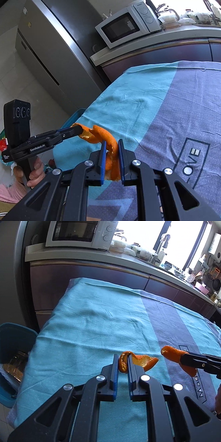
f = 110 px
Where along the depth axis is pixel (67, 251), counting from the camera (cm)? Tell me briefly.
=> 38.3 centimetres from the camera.
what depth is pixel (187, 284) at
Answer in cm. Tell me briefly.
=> That's 78.3 centimetres.
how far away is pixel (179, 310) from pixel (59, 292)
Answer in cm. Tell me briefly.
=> About 62.6 centimetres, straight-line.
